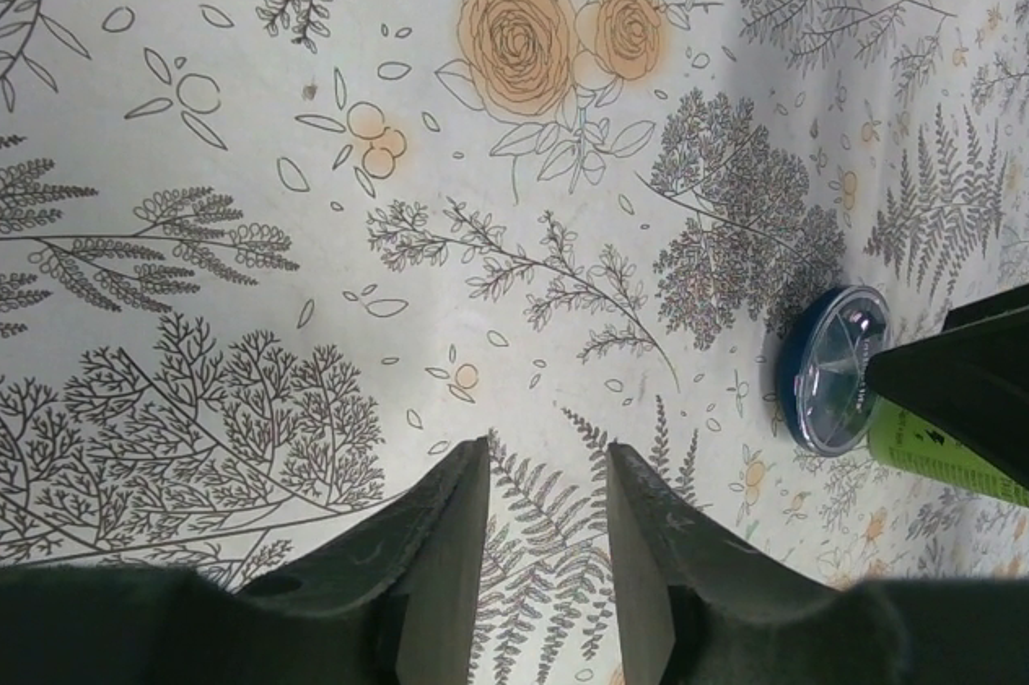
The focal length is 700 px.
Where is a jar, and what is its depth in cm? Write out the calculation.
Location: (832, 368)
Endpoints: (813, 451), (844, 286)
Apparent size = sqrt((844 - 813)^2 + (451 - 286)^2) = 168 px
True size ≈ 7.2 cm
Distance = focal length * true size / apparent size = 700 * 7.2 / 168 = 30.0 cm
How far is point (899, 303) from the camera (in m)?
0.354
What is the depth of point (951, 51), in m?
0.338
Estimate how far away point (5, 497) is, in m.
0.136
